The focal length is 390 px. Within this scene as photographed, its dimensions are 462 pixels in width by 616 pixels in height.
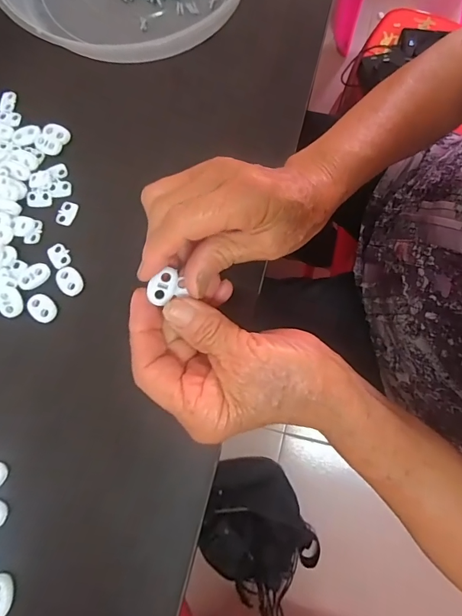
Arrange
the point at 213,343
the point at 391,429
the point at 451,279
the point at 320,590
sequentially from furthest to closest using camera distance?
the point at 320,590 > the point at 451,279 > the point at 391,429 > the point at 213,343

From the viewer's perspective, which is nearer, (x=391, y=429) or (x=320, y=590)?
(x=391, y=429)

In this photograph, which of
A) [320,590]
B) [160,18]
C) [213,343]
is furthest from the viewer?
[320,590]

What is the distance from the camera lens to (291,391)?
0.22 meters

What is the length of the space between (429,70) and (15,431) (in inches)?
15.51

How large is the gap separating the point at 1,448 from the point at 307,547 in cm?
87.5

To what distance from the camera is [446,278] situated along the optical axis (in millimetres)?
298

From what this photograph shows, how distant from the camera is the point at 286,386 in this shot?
21.8 centimetres

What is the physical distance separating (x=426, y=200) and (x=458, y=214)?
48 mm

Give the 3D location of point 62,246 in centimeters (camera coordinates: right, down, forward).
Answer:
(-12.5, -5.4, 32.2)

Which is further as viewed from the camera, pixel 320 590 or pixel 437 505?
pixel 320 590

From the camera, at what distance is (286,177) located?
0.749 feet

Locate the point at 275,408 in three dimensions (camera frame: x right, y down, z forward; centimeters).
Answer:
(2.6, 4.7, 21.9)

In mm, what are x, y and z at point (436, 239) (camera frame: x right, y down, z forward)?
(179, -60, 306)

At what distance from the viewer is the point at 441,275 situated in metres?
0.30

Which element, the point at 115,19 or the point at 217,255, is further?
the point at 115,19

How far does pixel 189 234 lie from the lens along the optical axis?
209 mm

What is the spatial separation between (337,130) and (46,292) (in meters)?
0.25

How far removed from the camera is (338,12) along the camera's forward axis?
3.104ft

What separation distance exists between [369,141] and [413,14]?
0.63 meters

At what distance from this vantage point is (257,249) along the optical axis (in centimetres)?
22.7

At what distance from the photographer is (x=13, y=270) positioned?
1.056 ft
